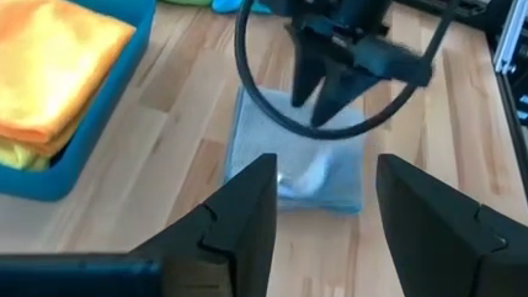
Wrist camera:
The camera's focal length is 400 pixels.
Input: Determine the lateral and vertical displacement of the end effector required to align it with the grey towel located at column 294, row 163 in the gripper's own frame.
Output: left 0.013m; down 0.152m
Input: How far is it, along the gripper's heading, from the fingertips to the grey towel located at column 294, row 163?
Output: 0.288m
